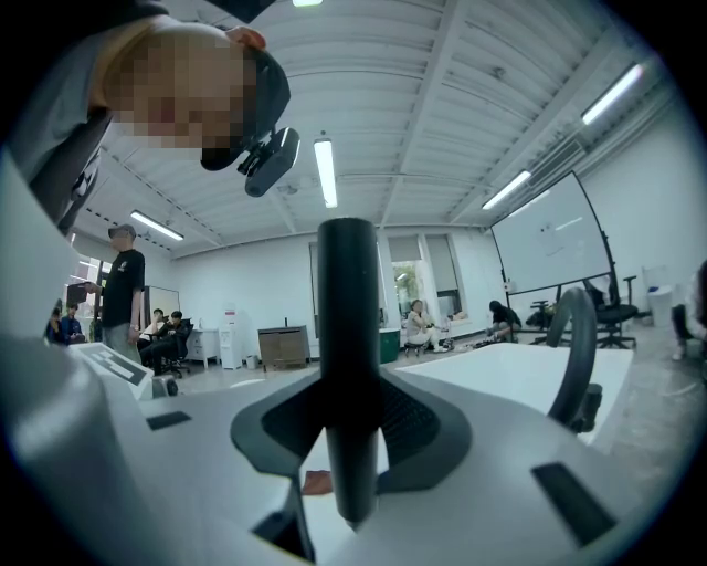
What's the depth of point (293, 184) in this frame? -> 6.1 feet.
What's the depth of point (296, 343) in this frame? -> 8.4 feet.
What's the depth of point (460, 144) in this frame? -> 5.4 feet.
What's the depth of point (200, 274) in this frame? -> 10.1 feet.
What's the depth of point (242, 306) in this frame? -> 10.0 feet.
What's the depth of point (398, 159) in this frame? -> 6.4 feet.
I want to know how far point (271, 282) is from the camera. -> 10.5 feet.
